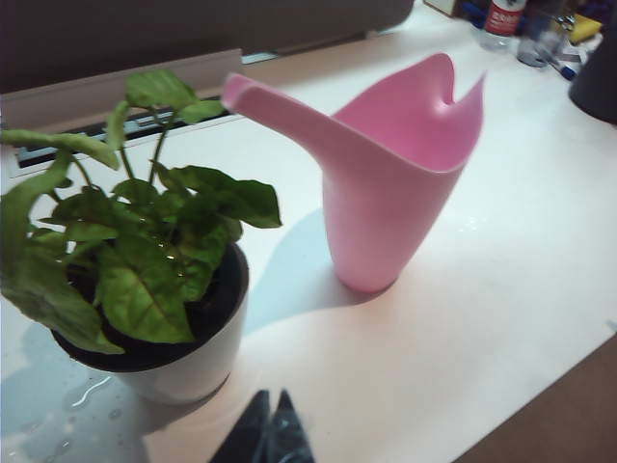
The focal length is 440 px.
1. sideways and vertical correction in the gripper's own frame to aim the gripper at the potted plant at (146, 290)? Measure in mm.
Shift 78 mm to the left and 55 mm down.
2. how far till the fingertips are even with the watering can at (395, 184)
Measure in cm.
Close to 23.0 cm.
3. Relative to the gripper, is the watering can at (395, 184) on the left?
no
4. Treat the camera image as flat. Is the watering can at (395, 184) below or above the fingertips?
In the camera image, the watering can at (395, 184) is above the fingertips.
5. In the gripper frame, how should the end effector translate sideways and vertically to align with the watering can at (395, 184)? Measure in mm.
In the gripper frame, pointing the fingers straight at the watering can at (395, 184) calls for a shift of 64 mm to the right and 44 mm down.
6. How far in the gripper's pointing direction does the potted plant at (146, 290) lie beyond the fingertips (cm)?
The potted plant at (146, 290) is 11.5 cm ahead.
